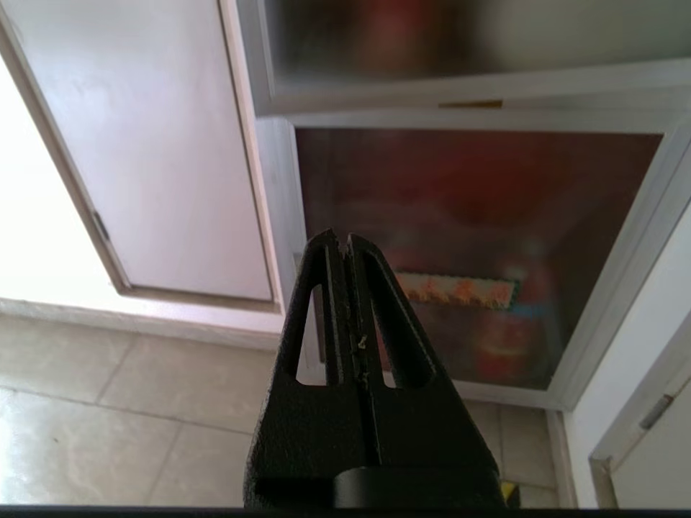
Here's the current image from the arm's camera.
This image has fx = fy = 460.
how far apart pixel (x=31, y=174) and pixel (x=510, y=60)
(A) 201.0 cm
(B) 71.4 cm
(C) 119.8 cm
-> C
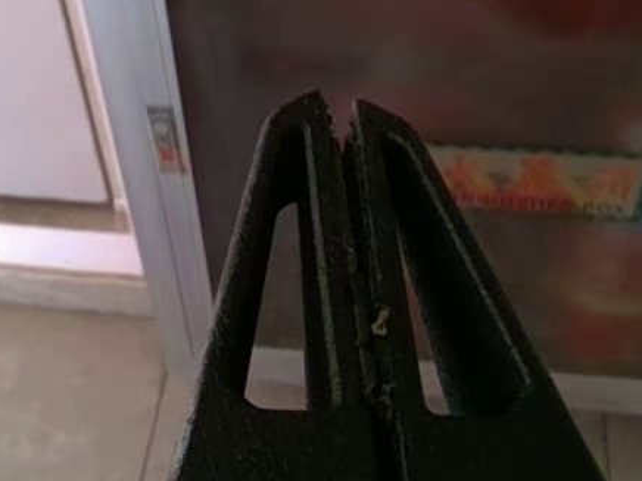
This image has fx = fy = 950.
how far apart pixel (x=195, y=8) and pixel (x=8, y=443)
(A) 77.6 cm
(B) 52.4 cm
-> A
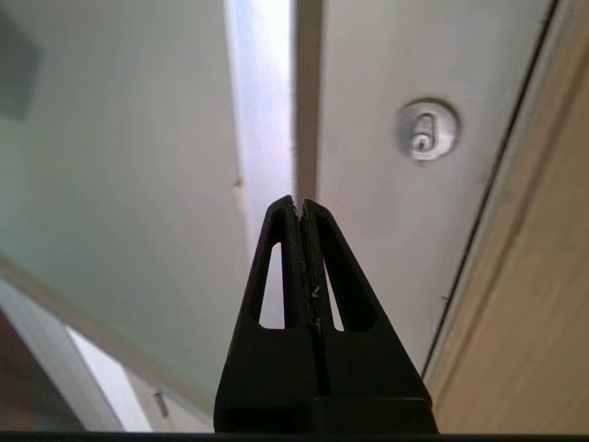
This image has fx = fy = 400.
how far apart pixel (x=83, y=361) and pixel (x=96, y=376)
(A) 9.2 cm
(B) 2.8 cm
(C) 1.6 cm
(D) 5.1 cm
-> D
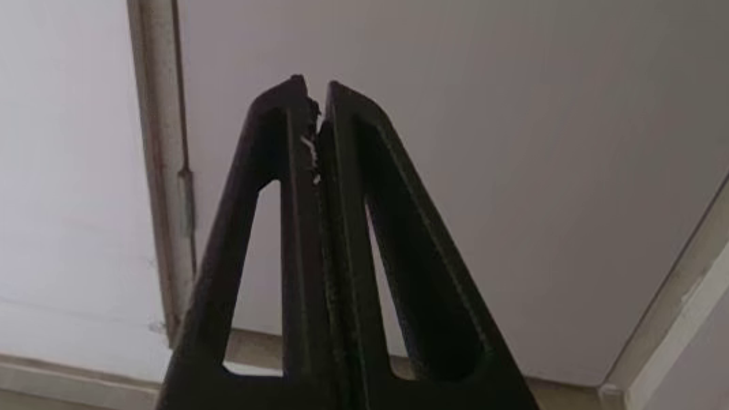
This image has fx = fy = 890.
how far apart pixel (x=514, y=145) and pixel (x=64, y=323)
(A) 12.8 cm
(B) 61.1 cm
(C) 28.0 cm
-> B
